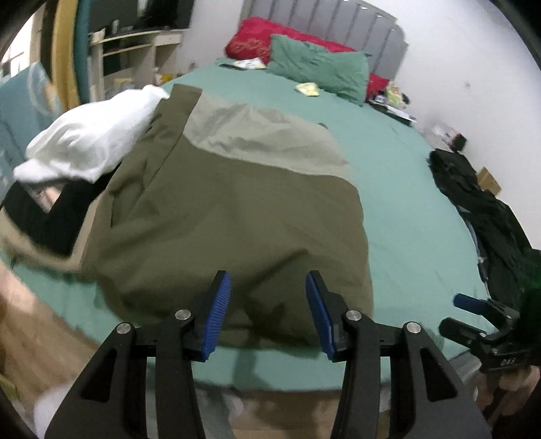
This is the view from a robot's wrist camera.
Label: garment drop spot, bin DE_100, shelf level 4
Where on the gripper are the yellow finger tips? The finger tips are blue, not yellow.
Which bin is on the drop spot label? Bin DE_100
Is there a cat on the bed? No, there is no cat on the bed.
how far away is the bed at [406, 209] from the camera in this shot
Use a full sentence. The picture puts the bed at [406, 209] at a depth of 41 cm.
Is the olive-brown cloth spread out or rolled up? It is spread out across the bed.
